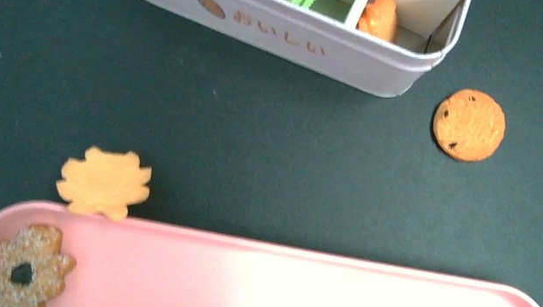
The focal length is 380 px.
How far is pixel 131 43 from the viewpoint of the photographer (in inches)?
8.60

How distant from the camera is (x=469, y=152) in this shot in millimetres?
207

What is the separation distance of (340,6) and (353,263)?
0.143 metres

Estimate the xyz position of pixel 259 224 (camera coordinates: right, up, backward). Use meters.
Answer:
(-0.006, -0.039, -0.206)

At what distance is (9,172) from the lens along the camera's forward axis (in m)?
0.207

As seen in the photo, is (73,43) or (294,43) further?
(73,43)

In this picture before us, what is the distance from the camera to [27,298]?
192 mm

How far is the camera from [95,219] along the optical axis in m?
0.203

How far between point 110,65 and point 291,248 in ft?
0.461

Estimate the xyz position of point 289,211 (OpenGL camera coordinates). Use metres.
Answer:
(0.010, -0.032, -0.207)

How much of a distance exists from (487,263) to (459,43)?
131mm

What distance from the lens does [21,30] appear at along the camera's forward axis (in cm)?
21.8

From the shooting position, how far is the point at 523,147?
21.3cm

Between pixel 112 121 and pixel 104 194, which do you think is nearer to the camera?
pixel 104 194

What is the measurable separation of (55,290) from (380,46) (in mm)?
196

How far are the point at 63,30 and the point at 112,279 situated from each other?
0.139 m

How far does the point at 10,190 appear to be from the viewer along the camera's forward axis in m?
0.206

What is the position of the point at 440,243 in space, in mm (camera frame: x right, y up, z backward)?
(95, -51, -205)

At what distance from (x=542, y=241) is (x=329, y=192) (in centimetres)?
12.7

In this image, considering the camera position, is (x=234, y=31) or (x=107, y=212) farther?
(x=234, y=31)

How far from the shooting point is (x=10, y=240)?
0.654 feet
